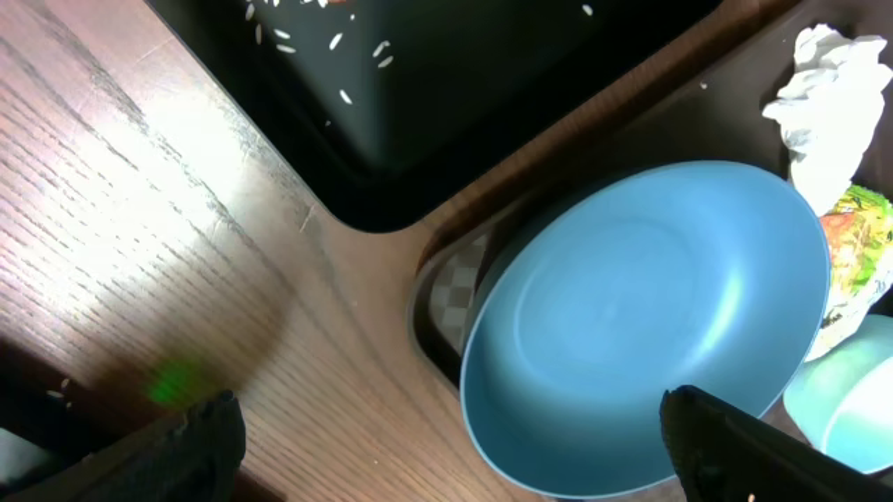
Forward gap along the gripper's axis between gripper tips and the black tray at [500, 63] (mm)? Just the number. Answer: 146
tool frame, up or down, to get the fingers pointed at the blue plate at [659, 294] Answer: down
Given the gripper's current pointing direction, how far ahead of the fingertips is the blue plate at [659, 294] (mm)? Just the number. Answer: 161
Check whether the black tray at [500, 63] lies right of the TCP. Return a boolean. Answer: true
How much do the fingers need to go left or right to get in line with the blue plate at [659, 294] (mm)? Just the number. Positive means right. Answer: +125
